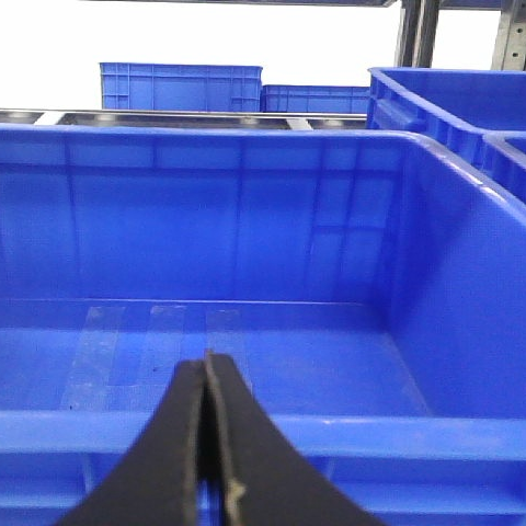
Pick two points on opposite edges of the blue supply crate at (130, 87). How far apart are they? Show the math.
Real size ~ 36.3 cm
Edges: (101, 85), (260, 89)
Size in pixels = sqrt((260 - 101)**2 + (89 - 85)**2) = 159 px
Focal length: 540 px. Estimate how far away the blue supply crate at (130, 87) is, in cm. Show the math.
Distance = focal length * real size / size in pixels = 540 * 36.3 / 159 = 123.3 cm
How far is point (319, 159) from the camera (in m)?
0.419
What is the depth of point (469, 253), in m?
0.328
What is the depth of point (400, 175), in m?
0.419
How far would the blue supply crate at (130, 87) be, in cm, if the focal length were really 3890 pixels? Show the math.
Distance = focal length * real size / size in pixels = 3890 * 36.3 / 159 = 888.1 cm
